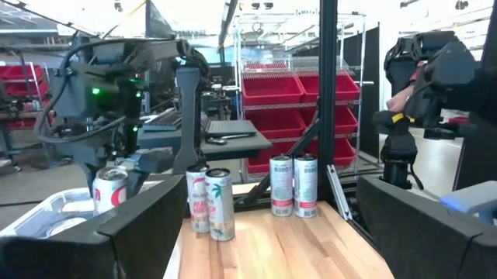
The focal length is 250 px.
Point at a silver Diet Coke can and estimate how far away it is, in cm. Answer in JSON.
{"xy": [111, 179], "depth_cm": 38.1}
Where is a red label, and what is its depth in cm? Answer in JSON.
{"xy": [306, 204], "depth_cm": 62.1}
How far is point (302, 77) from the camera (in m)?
2.52
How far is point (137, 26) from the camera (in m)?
1.08
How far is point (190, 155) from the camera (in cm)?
60.7
